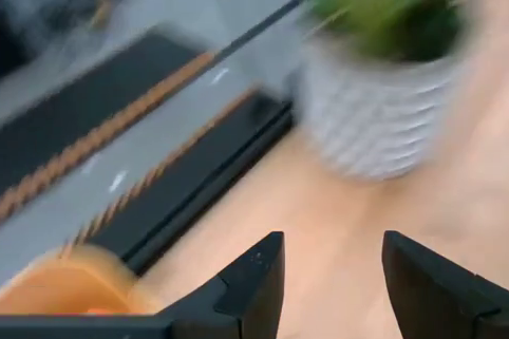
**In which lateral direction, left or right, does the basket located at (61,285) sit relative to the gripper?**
left

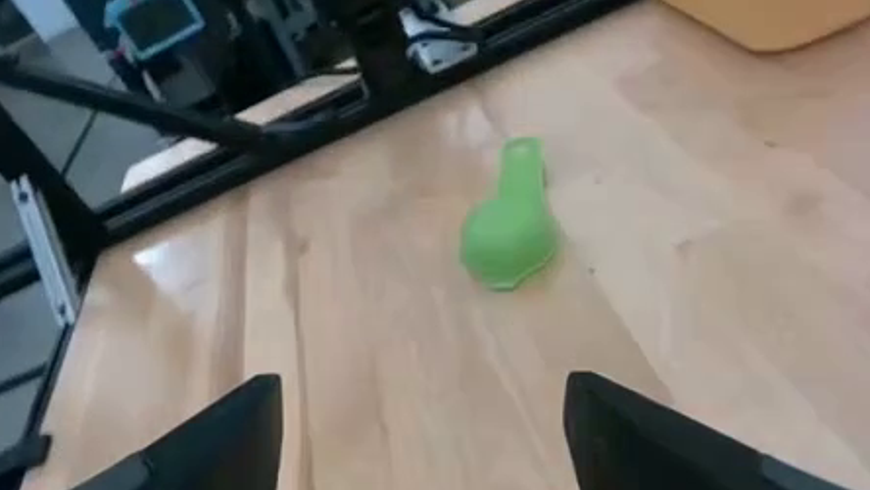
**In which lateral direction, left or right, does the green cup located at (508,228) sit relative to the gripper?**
right

